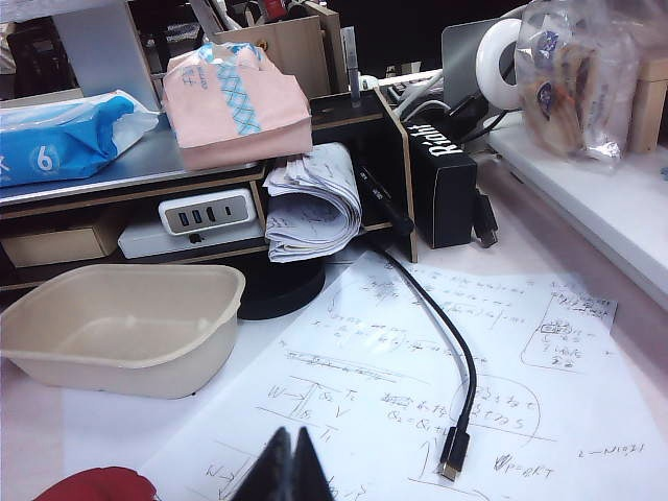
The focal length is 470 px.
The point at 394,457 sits 26.3 cm from the camera.
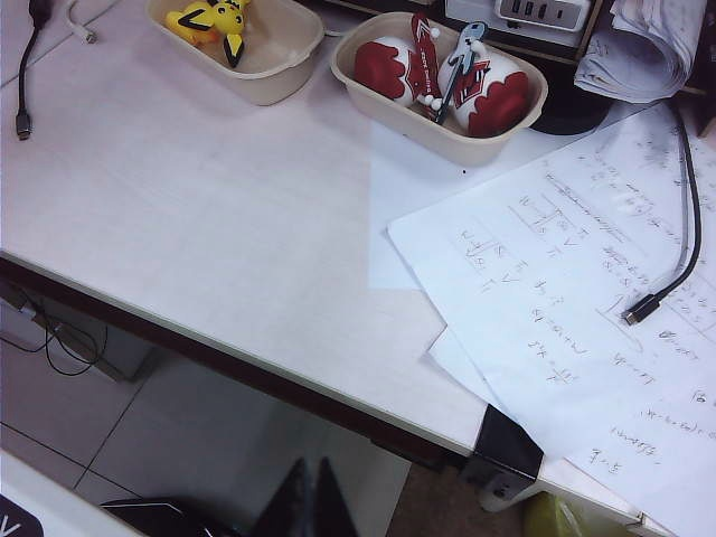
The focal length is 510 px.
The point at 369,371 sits 35.7 cm from the camera.
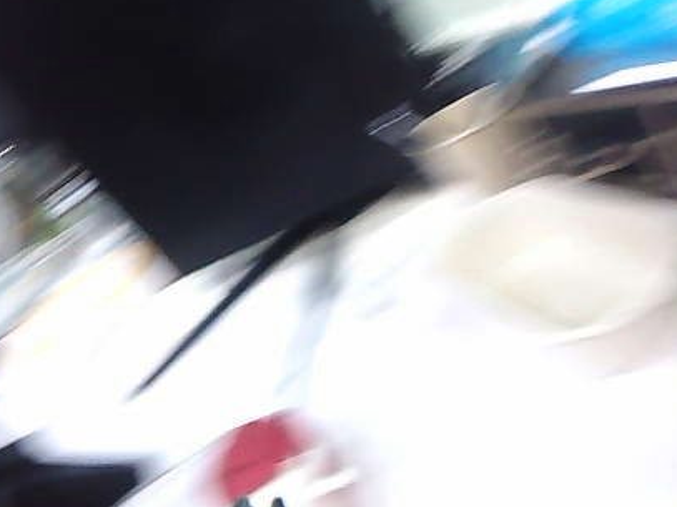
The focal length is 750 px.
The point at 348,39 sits 60.7 cm from the camera.
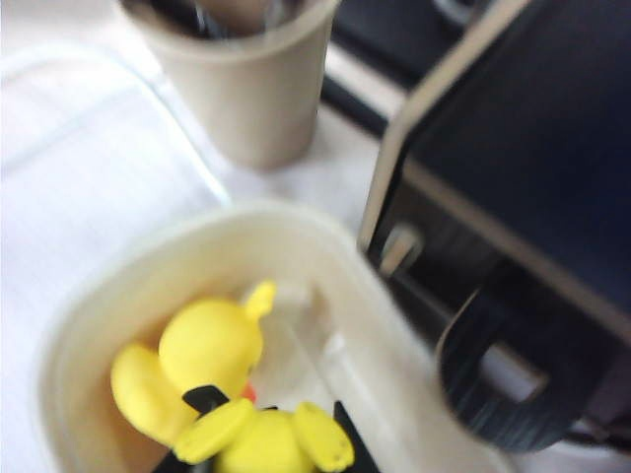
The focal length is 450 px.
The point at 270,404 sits 17.5 cm from the camera.
